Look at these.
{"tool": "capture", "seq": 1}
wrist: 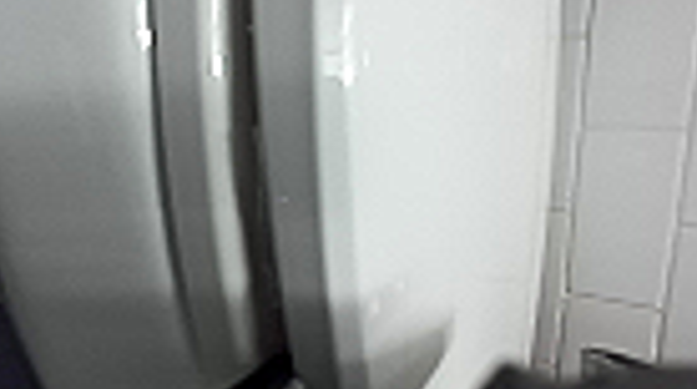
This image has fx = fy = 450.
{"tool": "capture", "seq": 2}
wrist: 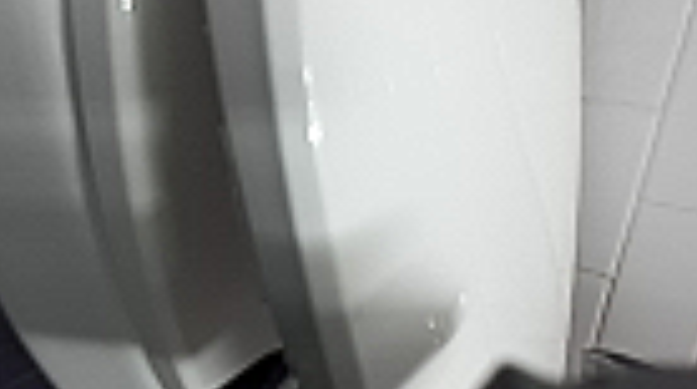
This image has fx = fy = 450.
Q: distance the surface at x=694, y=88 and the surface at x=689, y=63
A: They're about 0.020 metres apart.
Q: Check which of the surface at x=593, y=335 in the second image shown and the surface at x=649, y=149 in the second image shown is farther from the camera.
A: It would be the surface at x=593, y=335 in the second image shown.
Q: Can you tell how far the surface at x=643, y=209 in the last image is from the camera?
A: Roughly 0.390 metres from the viewpoint.
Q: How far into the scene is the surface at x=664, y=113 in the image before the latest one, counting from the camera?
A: The surface at x=664, y=113 in the image before the latest one sits about 0.372 metres away.
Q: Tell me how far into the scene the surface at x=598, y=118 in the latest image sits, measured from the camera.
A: 0.396 metres from the camera.
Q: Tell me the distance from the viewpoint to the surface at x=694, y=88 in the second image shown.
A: 0.352 metres or so.
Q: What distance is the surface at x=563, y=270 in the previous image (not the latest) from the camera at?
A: Looks like 0.430 metres.
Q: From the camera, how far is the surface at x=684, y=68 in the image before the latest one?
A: About 0.360 metres from the camera.
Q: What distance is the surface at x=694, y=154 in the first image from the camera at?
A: Depth: 0.365 metres.
